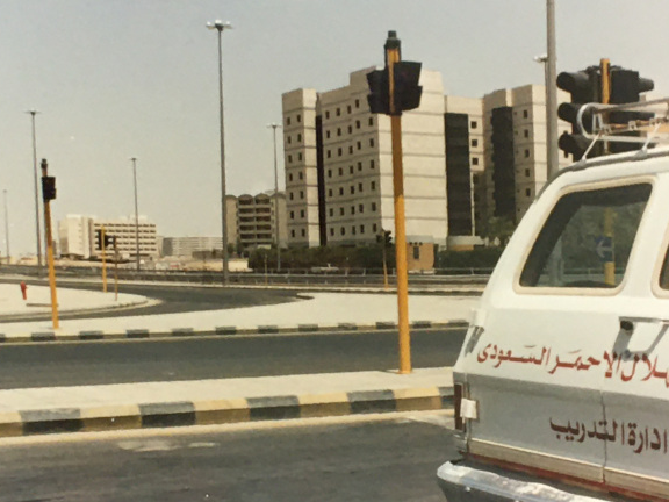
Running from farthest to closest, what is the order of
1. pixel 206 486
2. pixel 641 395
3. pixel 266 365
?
pixel 266 365, pixel 206 486, pixel 641 395

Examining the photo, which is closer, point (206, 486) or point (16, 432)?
point (206, 486)

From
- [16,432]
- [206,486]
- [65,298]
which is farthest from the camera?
[65,298]

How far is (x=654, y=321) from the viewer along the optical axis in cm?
290

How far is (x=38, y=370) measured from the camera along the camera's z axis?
12557 mm

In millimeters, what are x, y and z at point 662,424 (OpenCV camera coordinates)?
(1083, 573, 2853)

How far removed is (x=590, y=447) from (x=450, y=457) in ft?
11.7

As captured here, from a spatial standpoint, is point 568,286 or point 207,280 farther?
point 207,280

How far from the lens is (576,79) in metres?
9.46

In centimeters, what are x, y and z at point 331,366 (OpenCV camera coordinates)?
(-4, 171, 1280)

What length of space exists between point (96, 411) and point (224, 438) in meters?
1.45

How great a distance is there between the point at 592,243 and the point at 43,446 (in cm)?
555

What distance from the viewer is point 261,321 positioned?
2165 cm

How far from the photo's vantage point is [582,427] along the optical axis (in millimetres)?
3177

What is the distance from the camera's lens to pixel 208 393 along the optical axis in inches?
372

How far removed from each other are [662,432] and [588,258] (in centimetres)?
80

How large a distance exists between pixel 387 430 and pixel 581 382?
4786 mm

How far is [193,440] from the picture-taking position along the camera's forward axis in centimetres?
751

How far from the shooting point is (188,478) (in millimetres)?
6127

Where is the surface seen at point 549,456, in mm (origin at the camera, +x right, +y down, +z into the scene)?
(824, 784, 3304)

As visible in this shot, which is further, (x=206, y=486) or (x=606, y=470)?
(x=206, y=486)

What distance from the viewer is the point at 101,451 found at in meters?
7.13

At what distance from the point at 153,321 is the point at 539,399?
19.7 meters
